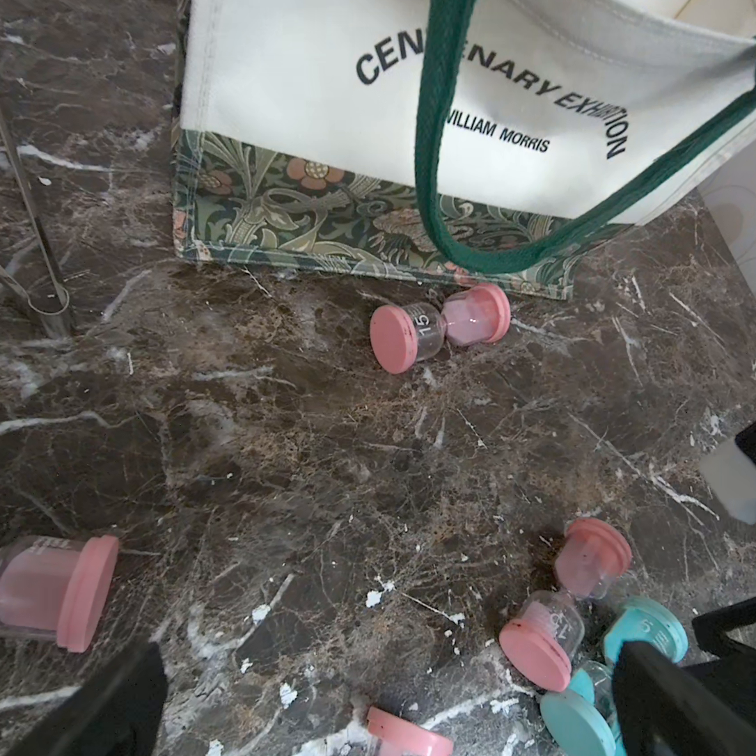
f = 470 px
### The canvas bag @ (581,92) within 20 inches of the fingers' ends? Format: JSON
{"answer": true}

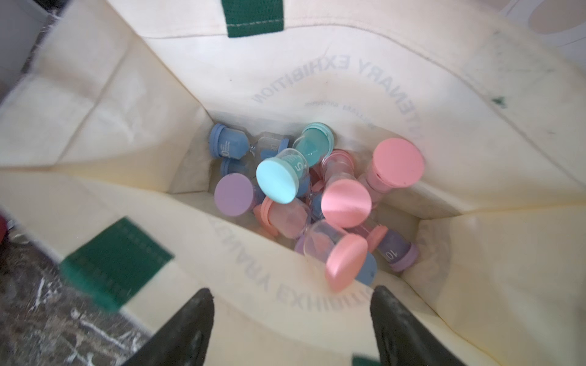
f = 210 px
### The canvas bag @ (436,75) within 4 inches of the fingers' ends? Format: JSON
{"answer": false}

